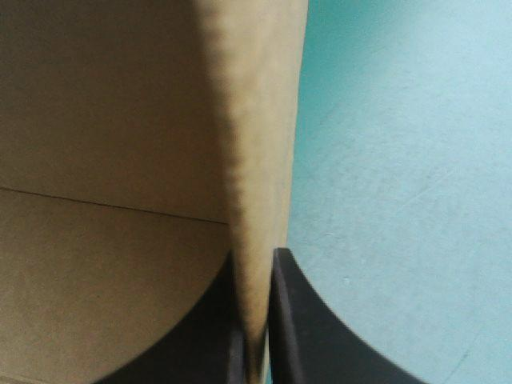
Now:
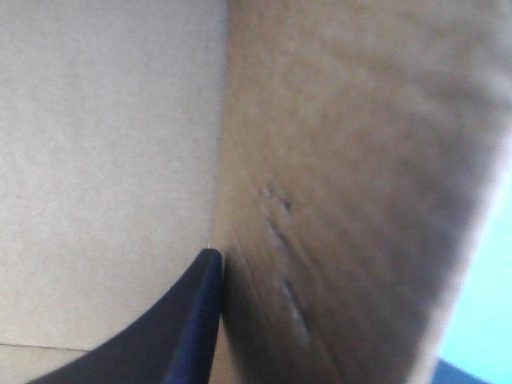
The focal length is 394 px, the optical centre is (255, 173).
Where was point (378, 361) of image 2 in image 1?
on the gripper
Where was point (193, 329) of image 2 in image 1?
on the gripper
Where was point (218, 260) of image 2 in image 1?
on the gripper
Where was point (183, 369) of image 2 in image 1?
on the gripper
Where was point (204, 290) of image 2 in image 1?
on the gripper
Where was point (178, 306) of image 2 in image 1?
on the gripper
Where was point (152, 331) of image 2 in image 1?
on the gripper
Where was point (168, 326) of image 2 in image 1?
on the gripper
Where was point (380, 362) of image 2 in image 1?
on the gripper
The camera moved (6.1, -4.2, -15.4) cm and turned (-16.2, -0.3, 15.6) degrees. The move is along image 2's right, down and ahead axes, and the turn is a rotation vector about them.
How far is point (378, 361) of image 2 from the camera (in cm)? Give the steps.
Match in image 1: it moves with the camera, so can't triangulate
Estimated depth ≈ 6.5 cm
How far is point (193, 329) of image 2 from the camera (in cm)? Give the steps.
Match in image 1: it moves with the camera, so can't triangulate
Estimated depth ≈ 7.8 cm
